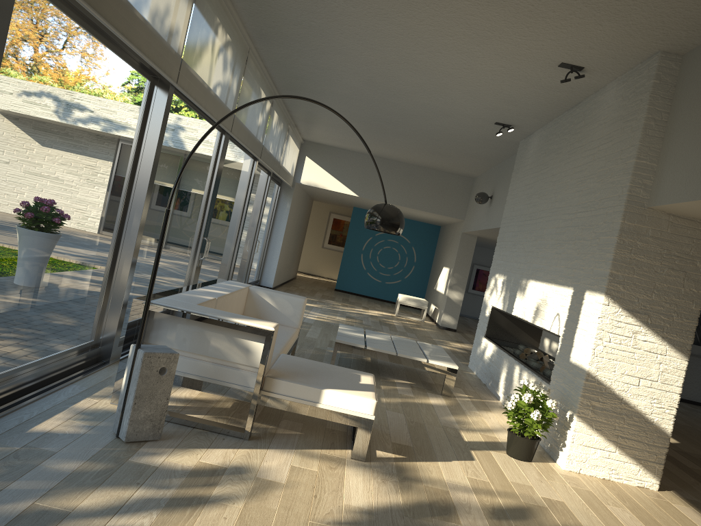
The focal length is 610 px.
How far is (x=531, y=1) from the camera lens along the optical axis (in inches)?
157

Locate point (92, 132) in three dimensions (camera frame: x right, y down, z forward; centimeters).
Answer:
(-155, -74, 364)

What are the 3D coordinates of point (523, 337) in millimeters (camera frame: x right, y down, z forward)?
(2147, 1020, 7540)

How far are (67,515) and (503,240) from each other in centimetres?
625

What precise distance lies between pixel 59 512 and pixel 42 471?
363mm

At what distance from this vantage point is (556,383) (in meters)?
4.82

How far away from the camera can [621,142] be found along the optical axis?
4607 millimetres

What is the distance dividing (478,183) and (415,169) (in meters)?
1.34

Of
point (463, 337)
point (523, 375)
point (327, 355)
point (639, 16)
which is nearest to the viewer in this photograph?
point (639, 16)

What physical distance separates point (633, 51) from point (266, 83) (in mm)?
4427

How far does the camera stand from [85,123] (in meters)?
3.54

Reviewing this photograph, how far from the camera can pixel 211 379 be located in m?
3.59

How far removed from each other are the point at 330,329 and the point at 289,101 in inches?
131

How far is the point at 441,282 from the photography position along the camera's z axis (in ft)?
43.2

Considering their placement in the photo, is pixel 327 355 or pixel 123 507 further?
pixel 327 355

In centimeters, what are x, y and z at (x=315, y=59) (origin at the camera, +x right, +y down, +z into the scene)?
(-37, -206, 640)

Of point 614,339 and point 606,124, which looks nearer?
point 614,339

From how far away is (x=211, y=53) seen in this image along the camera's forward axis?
16.6ft

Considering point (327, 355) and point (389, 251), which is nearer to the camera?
point (327, 355)

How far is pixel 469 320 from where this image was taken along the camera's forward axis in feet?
52.0

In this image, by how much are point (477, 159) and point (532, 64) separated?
193 inches

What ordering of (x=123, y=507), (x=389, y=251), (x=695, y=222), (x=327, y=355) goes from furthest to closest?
(x=389, y=251) → (x=327, y=355) → (x=695, y=222) → (x=123, y=507)

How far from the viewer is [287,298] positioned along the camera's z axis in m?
5.57
